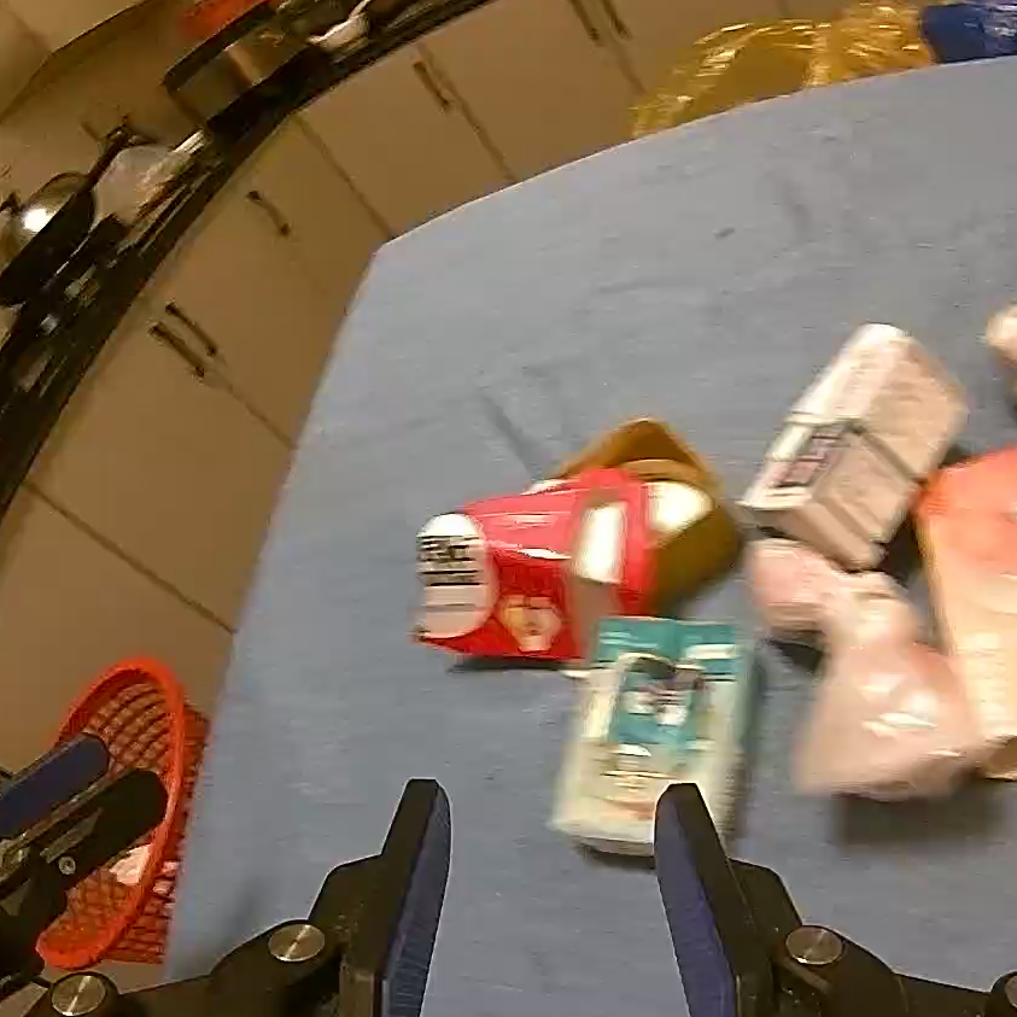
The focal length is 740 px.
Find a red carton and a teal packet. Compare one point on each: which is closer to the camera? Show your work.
Red carton: at (531, 562), depth ≈ 26.1 cm
Teal packet: at (656, 732), depth ≈ 23.2 cm
Comparison: 23.2 < 26.1
Answer: teal packet
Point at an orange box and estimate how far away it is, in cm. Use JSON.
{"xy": [1013, 607], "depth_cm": 19.0}
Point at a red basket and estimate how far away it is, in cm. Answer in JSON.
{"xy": [144, 717], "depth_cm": 46.8}
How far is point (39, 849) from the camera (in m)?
0.16
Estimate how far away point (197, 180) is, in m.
1.19
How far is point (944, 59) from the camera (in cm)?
56.6
